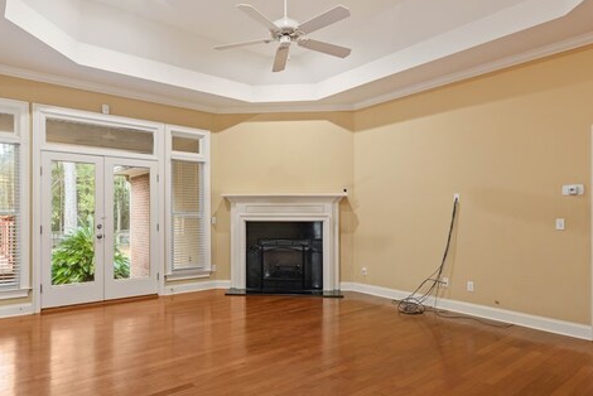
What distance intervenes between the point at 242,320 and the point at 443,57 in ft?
12.9

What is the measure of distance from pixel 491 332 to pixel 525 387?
141 centimetres

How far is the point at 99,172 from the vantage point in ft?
17.9

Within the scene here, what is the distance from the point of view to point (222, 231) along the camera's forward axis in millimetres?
6621

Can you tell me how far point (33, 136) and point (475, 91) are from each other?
5648mm

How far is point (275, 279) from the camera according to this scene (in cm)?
649

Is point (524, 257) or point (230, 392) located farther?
point (524, 257)

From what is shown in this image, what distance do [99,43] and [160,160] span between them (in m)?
1.84

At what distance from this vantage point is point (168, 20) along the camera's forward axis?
16.3ft

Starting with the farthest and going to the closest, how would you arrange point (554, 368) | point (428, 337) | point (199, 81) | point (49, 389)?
point (199, 81)
point (428, 337)
point (554, 368)
point (49, 389)

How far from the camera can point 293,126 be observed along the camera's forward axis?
22.0 ft

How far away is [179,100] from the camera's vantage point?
20.5 feet

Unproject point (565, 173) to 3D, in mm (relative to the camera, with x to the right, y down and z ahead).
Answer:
(2834, -258, 4425)

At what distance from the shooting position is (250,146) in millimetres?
6707

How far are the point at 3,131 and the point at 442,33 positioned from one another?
5.49 m

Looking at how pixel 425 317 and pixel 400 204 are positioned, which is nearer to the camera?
pixel 425 317

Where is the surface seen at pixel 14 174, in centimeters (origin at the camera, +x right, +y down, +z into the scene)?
(-357, -30, 482)

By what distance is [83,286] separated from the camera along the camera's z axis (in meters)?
5.25

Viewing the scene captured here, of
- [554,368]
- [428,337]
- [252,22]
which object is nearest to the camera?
[554,368]

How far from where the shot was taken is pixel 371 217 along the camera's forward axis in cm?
640

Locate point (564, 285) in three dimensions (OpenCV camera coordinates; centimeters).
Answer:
(283, 93, 442)

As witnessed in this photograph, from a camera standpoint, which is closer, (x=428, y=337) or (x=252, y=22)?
(x=428, y=337)

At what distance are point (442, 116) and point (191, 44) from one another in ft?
11.7
